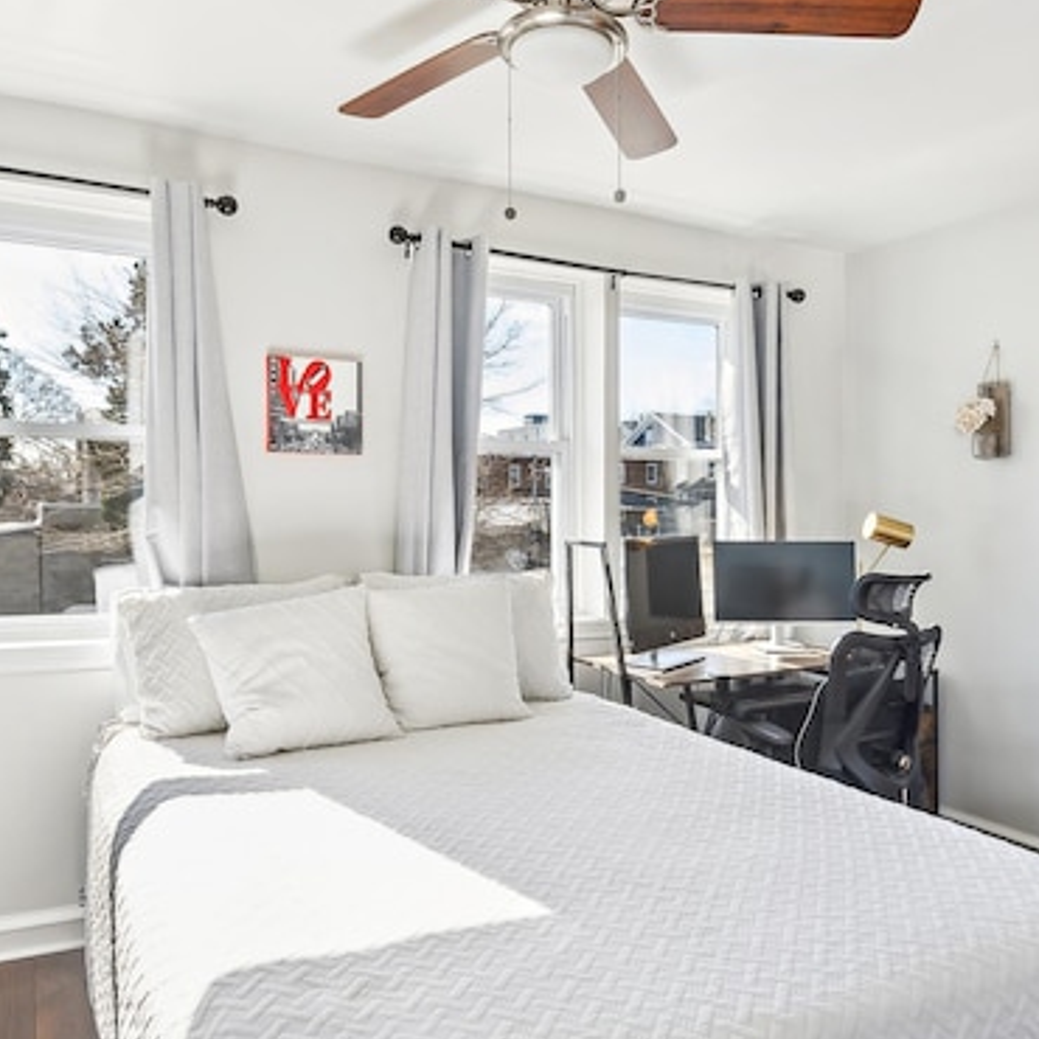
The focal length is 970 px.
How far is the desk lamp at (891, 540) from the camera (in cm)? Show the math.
Edge pixels: (874, 512), (874, 571)
True span ≈ 22.3 cm
Span in the image = 571 - 512 = 59 px
Distance from the camera = focal length * true span / span in the image = 970 * 22.3 / 59 = 366.6 cm
